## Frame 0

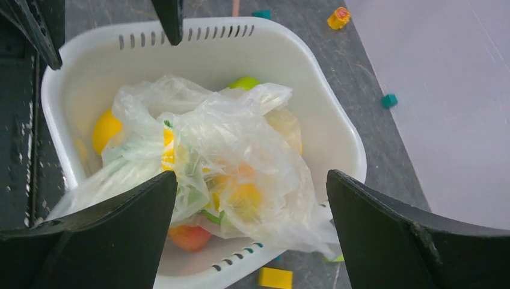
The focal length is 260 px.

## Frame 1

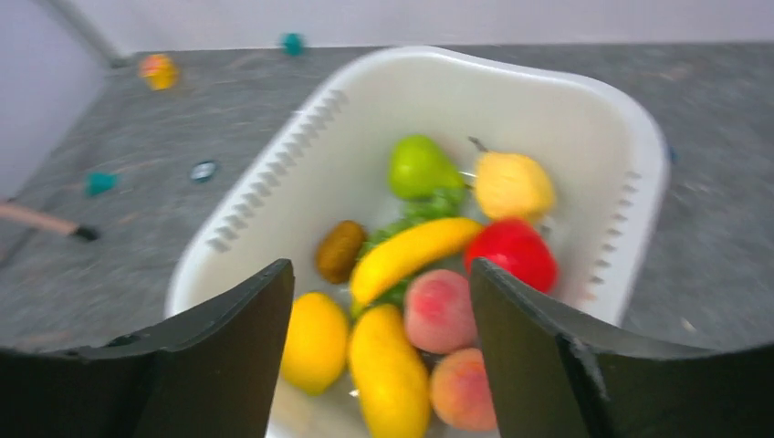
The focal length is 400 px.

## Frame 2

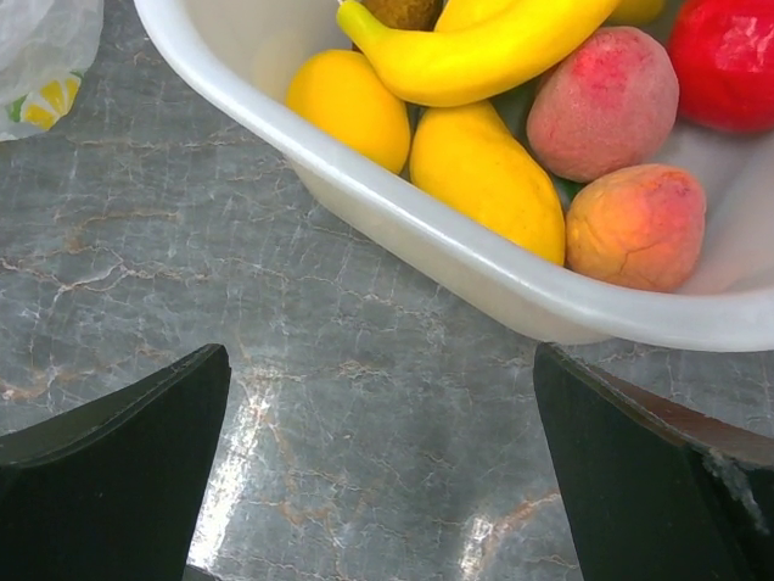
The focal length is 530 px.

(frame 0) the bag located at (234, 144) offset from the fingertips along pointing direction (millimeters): 45
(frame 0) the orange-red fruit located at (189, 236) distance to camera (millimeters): 313
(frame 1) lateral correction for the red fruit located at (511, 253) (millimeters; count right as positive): 103
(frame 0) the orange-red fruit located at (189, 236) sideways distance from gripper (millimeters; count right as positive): -76
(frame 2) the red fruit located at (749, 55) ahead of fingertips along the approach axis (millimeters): 155
